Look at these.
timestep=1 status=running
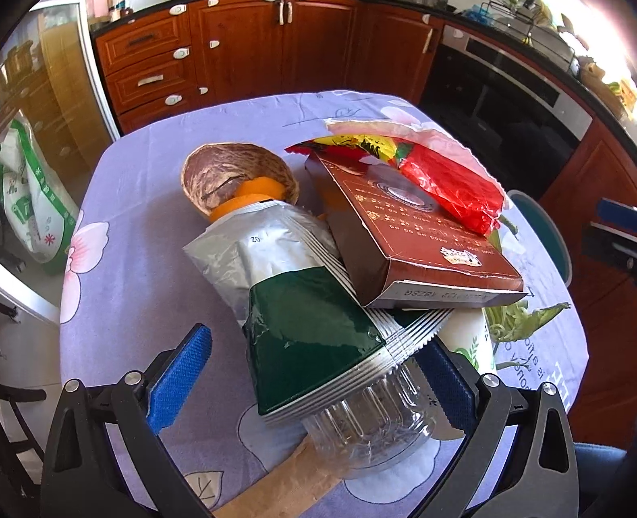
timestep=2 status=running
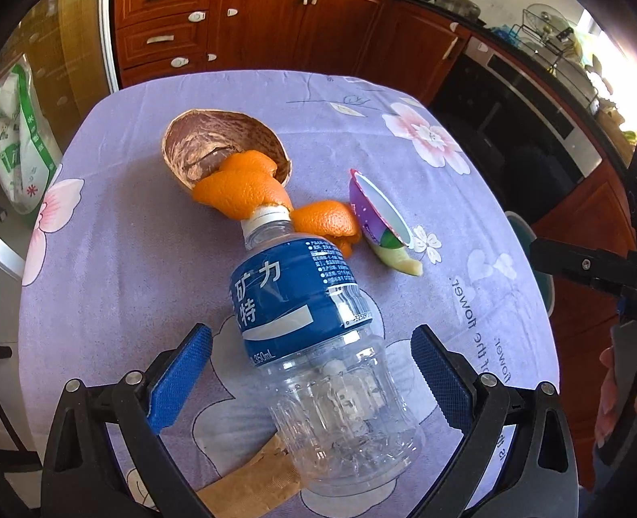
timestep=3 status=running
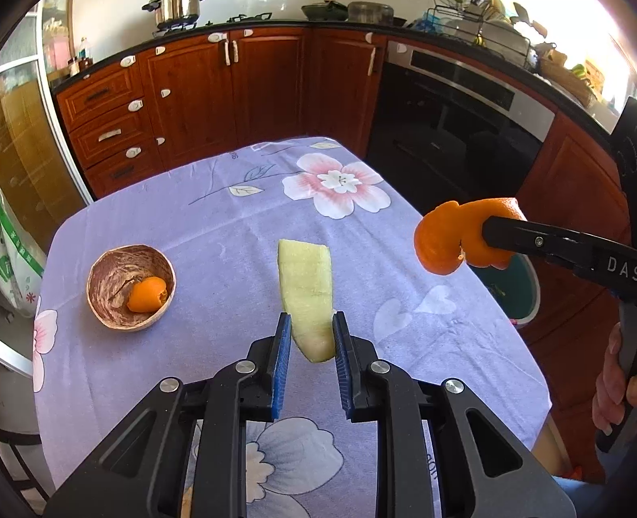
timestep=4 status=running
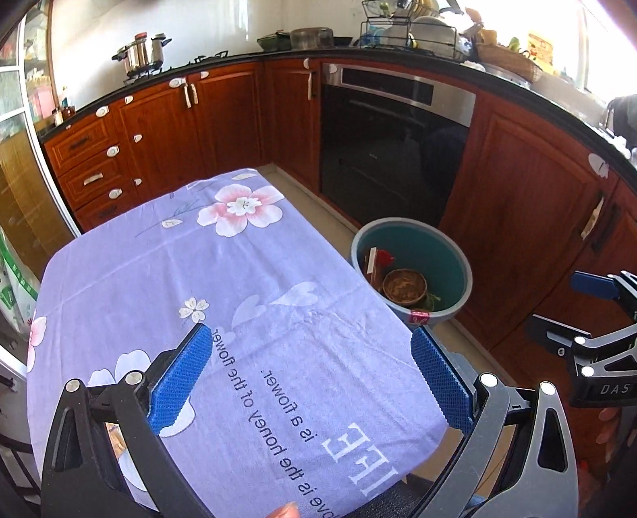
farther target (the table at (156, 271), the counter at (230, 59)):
The counter
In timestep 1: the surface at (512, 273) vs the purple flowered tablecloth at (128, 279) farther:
The purple flowered tablecloth at (128, 279)
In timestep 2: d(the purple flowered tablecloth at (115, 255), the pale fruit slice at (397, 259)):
21.3 centimetres
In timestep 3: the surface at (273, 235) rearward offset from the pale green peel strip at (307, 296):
14.5 centimetres
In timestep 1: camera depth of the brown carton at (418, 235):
10.3 centimetres
